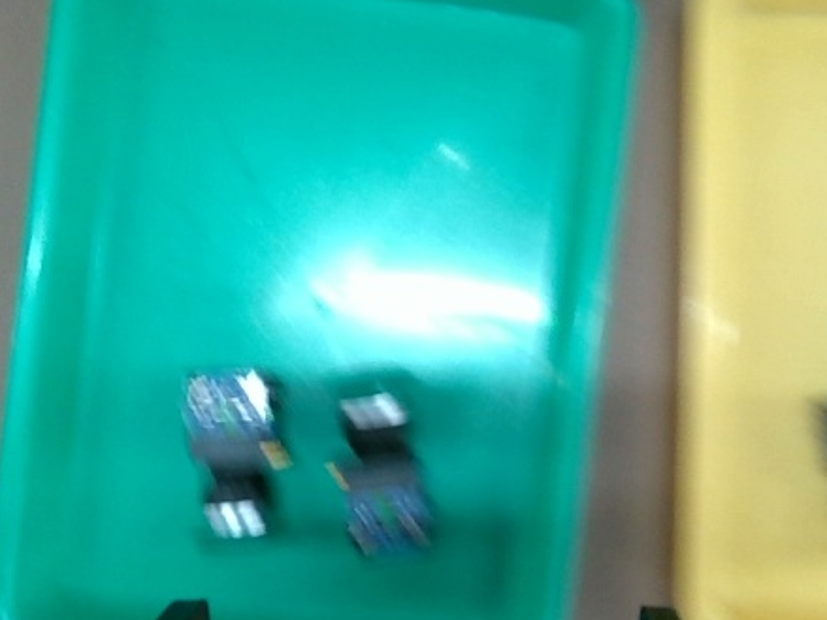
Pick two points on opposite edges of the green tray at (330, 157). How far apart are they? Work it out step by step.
True size ≈ 25.2 cm
Edge pixels: (22, 270), (599, 336)
Apparent size = √((599 − 22)² + (336 − 270)²) = 581 px
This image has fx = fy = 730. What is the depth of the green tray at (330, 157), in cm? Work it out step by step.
Distance = focal length × true size ÷ apparent size = 730 × 25.2 ÷ 581 = 31.7 cm
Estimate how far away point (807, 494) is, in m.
0.35
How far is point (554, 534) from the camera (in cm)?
32.7
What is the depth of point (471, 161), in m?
0.34
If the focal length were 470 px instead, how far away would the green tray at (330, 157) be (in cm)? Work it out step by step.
Distance = focal length × true size ÷ apparent size = 470 × 25.2 ÷ 581 = 20.4 cm
